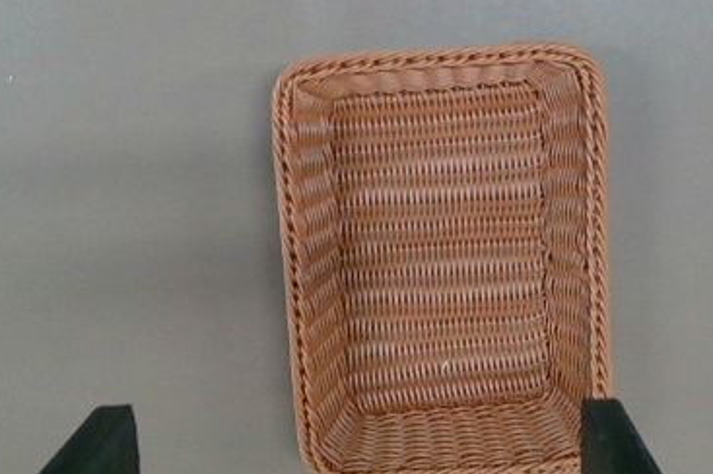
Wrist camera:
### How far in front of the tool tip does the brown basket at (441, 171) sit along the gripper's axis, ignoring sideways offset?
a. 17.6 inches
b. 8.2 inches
a.

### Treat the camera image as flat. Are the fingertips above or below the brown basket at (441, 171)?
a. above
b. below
b.

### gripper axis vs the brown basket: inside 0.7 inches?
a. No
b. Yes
a.

